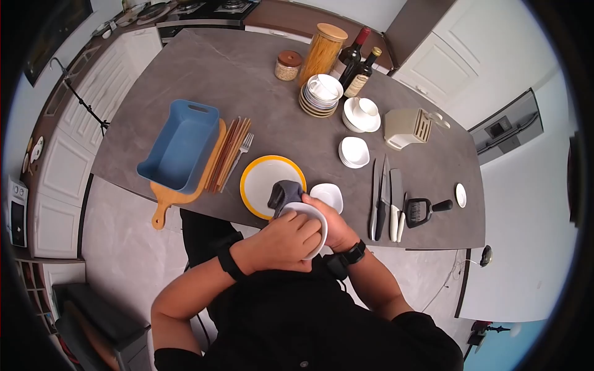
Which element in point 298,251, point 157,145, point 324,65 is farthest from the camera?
point 324,65

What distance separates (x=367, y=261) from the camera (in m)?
0.361

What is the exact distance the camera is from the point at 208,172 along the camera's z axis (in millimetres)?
498

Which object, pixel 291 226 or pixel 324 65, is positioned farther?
pixel 324 65

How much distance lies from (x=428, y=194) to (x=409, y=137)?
0.870 feet

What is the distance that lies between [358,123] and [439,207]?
1.299 feet

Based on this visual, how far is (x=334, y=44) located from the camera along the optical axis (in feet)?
1.512

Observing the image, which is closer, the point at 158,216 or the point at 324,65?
the point at 158,216

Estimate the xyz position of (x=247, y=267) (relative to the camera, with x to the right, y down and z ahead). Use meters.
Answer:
(-0.077, 0.150, 0.288)

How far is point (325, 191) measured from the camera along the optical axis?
533 mm

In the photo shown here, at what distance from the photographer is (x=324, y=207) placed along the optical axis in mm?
341

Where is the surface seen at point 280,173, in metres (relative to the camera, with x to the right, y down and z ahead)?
(-0.035, -0.014, 0.510)

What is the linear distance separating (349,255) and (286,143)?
1.233 feet

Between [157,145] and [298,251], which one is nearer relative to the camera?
[298,251]

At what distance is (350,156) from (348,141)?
48 millimetres

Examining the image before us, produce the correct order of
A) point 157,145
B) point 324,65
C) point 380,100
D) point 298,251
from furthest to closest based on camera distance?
point 380,100
point 324,65
point 157,145
point 298,251

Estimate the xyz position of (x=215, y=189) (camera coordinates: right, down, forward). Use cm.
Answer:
(-21.6, 2.9, 49.8)

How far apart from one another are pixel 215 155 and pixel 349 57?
1.730 feet

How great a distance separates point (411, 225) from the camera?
590mm

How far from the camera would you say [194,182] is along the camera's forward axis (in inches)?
17.04

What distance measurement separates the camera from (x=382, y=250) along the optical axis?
4.691 ft

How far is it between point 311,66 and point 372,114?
263mm

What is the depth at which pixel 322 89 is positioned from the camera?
1.717 feet
